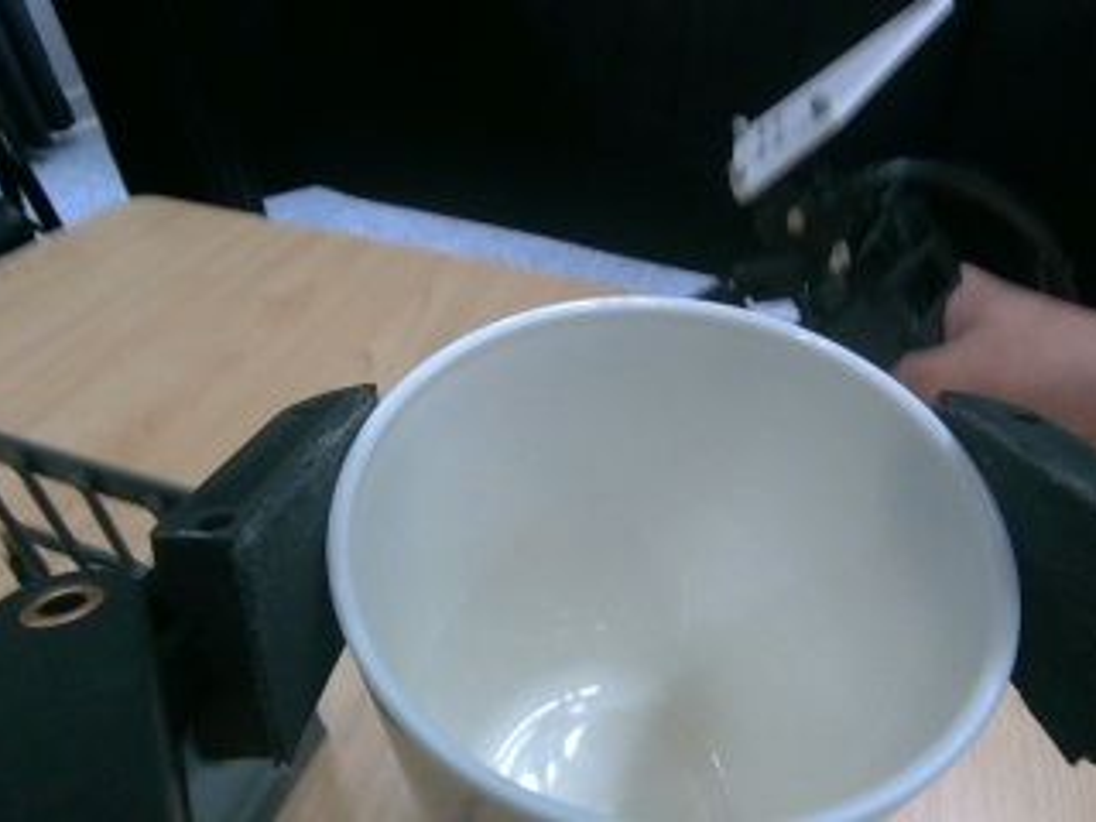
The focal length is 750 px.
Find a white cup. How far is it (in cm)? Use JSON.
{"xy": [673, 549], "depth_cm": 13.4}
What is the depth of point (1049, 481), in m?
0.077
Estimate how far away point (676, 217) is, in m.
1.112
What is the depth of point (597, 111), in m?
1.077
